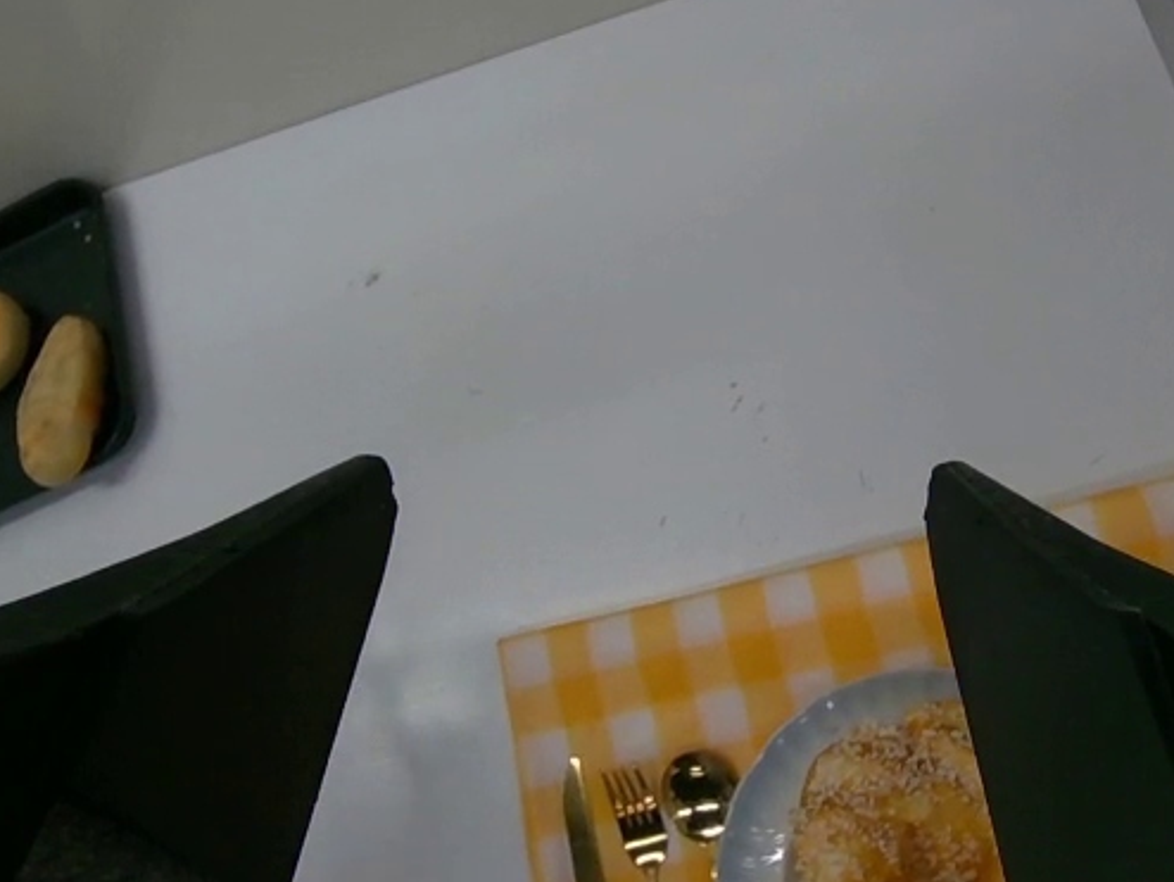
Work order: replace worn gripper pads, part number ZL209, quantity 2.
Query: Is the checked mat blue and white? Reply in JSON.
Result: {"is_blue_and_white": false, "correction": "The checked mat is orange-yellow and white."}
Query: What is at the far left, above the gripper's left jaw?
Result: It is a dark tray holding light brown, bread-like items.
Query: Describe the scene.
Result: A white table with a few small marks on it is seen between two dark gripper jaws. At the lower right, a checked mat holds cutlery and a plate of golden-brown food with a white, crumbly topping. A dark tray with light brown, bread-like items sits at the left edge.
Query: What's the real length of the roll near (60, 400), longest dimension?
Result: 12.4 cm
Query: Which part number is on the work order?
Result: The part number on the work order is ZL209.
